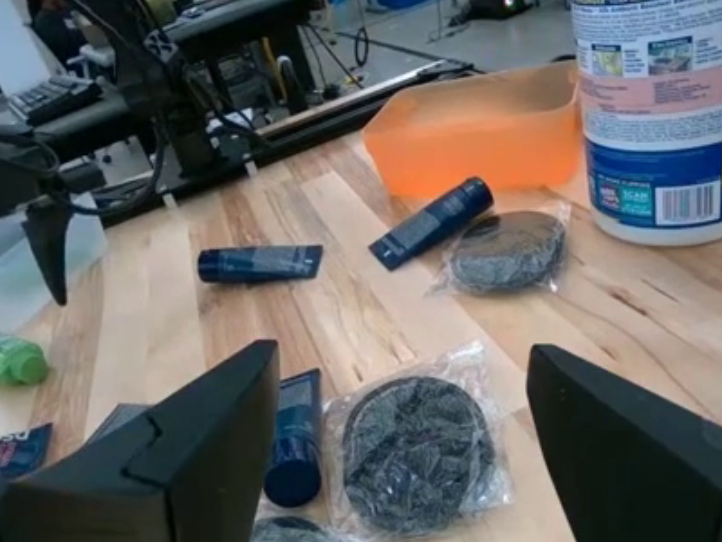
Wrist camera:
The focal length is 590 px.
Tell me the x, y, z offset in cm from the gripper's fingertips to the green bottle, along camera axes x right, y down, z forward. (-27.9, 5.4, 34.8)
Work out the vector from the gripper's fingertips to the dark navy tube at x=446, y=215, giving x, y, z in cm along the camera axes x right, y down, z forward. (6.6, -5.9, 35.2)
